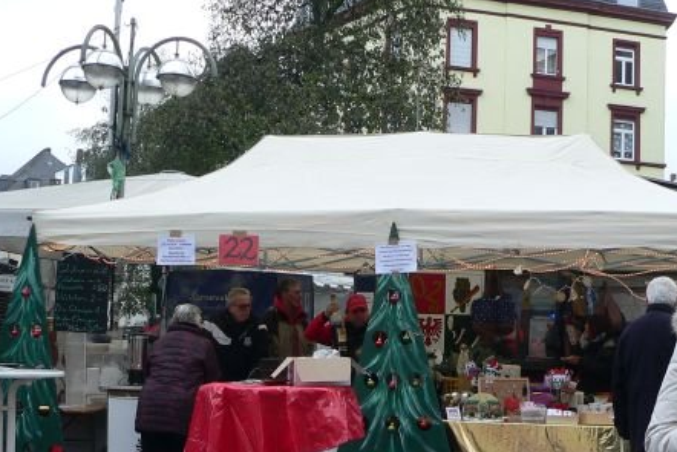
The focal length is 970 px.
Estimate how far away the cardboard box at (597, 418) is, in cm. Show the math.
Edge pixels: (578, 418), (612, 418)
True size ≈ 25.5 cm
Size in pixels = 612 − 578 = 34 px
Distance from the camera = focal length × true size ÷ size in pixels = 970 × 25.5 ÷ 34 = 727.5 cm
